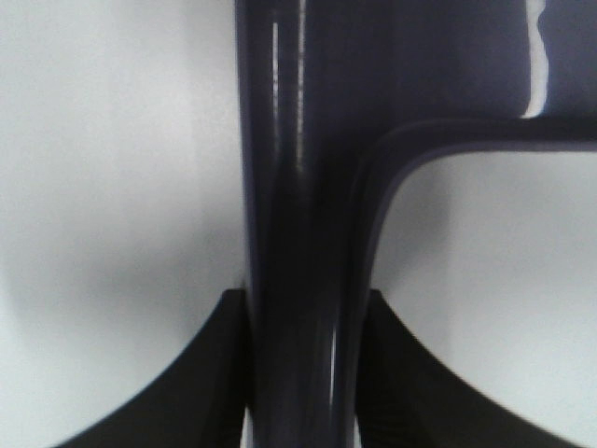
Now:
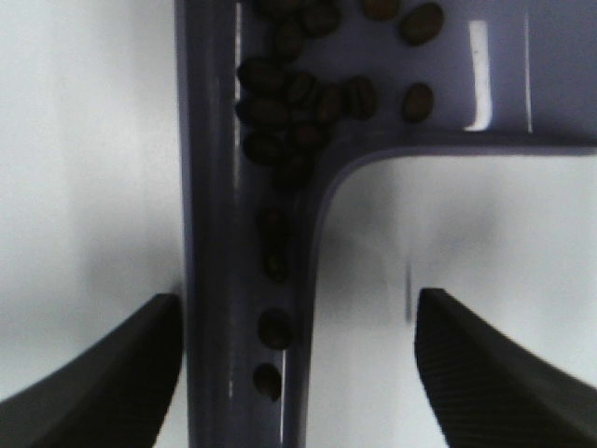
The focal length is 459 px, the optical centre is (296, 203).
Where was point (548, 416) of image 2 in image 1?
on the gripper
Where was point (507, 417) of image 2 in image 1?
on the gripper
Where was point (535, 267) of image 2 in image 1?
out of view
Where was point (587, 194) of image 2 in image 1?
out of view
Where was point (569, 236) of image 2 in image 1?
out of view
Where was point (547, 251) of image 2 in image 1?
out of view
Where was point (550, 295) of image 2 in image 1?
out of view
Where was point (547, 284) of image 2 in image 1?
out of view
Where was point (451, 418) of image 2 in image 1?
on the gripper
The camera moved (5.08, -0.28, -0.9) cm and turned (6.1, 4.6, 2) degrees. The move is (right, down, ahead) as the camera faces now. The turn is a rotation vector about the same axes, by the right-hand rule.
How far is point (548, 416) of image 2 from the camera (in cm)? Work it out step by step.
In image 1: it moves with the camera, so can't triangulate
Estimated depth: about 6.8 cm
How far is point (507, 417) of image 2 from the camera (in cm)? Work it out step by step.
In image 1: it moves with the camera, so can't triangulate
Estimated depth: about 8.0 cm
